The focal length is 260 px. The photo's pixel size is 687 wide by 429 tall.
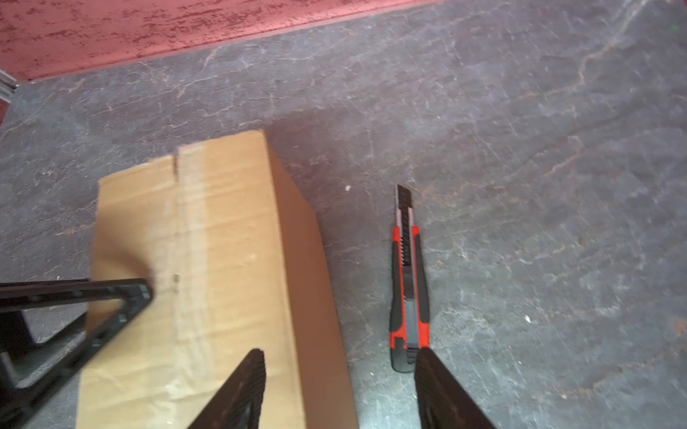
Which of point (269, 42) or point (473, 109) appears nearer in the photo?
point (473, 109)

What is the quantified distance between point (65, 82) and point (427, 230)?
0.71 metres

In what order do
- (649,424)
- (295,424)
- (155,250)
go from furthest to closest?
(649,424) → (155,250) → (295,424)

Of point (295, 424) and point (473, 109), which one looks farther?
point (473, 109)

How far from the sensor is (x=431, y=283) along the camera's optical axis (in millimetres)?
296

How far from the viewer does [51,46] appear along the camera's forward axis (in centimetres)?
47.6

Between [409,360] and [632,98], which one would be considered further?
[632,98]

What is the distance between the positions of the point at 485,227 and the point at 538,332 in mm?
107

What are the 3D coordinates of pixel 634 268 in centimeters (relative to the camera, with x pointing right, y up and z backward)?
(29.0, -5.1, -27.3)

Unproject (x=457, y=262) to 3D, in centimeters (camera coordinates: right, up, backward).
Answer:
(12.6, -5.0, -29.8)

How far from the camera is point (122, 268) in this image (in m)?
0.17

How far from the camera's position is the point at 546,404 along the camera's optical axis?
0.25m

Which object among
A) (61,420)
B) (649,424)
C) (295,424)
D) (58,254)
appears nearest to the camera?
(295,424)

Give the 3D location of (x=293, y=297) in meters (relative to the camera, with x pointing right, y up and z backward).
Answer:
(-0.030, -0.046, -0.158)

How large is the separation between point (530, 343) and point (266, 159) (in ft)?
0.97

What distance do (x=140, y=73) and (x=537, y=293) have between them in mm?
674

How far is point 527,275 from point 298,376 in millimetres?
263

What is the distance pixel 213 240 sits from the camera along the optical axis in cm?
16.3

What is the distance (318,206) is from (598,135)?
0.34 meters

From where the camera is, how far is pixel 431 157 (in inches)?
13.38

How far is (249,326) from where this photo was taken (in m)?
0.14

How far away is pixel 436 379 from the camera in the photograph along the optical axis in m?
0.08

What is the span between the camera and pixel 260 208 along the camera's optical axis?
0.17 meters
